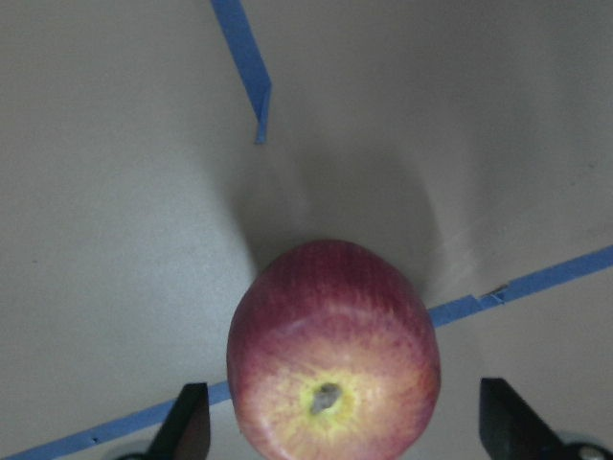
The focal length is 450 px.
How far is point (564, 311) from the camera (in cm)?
19.7
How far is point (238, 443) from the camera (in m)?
0.216
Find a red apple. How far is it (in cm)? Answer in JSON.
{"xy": [335, 364], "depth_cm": 13.1}
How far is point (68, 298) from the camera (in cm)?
19.0
